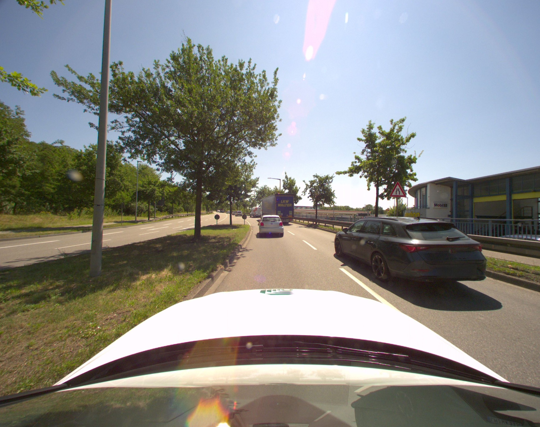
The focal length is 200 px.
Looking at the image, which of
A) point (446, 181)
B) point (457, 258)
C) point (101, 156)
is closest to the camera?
point (457, 258)

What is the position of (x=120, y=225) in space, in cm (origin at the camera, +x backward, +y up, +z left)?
(-2454, -157, 1867)

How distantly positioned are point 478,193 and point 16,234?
41.6 m

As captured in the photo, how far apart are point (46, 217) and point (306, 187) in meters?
33.0

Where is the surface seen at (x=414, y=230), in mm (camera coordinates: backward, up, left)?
(-3982, -355, -2775)

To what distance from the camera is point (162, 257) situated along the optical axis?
661 cm

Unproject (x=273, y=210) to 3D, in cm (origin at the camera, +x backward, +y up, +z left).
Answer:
(-2761, 25, 3)

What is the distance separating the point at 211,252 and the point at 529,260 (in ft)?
33.1

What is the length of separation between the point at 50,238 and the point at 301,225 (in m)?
22.4

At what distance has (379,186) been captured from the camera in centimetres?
1232

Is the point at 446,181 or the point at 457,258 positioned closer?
the point at 457,258

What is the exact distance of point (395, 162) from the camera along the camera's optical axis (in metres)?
11.3

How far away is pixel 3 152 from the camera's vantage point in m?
12.3

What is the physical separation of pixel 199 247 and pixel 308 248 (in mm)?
4583

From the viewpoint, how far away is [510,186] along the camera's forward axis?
17.3 meters

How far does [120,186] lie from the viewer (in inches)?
864

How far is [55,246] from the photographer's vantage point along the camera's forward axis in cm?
1016

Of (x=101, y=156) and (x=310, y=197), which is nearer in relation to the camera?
(x=101, y=156)

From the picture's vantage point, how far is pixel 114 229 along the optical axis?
2142 centimetres

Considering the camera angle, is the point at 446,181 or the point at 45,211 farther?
the point at 45,211

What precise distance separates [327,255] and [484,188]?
22.2 m

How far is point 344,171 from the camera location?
1299cm

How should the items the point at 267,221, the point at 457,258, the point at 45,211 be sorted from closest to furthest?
the point at 457,258 < the point at 267,221 < the point at 45,211
